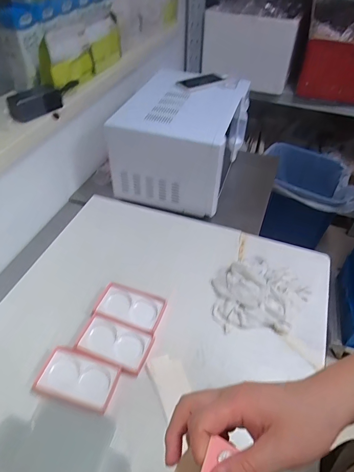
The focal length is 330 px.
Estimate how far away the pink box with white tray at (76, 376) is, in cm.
62.0
